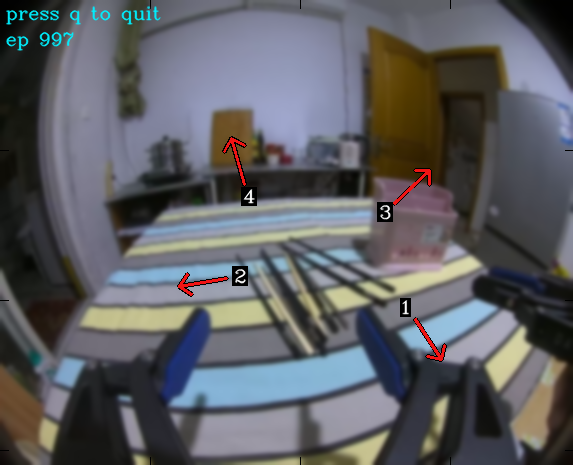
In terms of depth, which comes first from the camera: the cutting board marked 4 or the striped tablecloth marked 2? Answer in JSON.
{"answer": "striped tablecloth"}
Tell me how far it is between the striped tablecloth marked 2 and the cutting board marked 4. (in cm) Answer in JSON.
{"answer_cm": 148}
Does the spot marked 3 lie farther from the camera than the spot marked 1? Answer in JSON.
{"answer": true}
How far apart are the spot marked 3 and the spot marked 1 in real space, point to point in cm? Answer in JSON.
{"answer_cm": 206}
